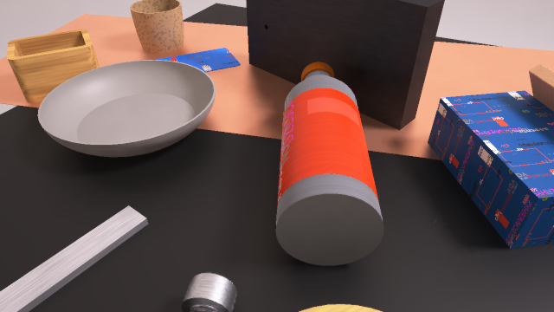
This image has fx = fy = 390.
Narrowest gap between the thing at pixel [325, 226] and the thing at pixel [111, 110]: 59 millimetres
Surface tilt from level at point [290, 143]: 52 deg
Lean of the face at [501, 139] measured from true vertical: 90 deg
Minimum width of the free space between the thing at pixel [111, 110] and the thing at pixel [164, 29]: 80 millimetres
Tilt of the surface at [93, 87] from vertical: 39 deg
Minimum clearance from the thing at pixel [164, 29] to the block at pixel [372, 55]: 94 millimetres
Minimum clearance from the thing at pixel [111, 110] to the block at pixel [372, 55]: 81 millimetres
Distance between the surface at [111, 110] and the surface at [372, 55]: 237 millimetres
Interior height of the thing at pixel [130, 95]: 26 millimetres
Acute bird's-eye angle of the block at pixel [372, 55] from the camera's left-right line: 44 deg
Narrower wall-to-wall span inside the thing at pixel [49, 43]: 42 millimetres
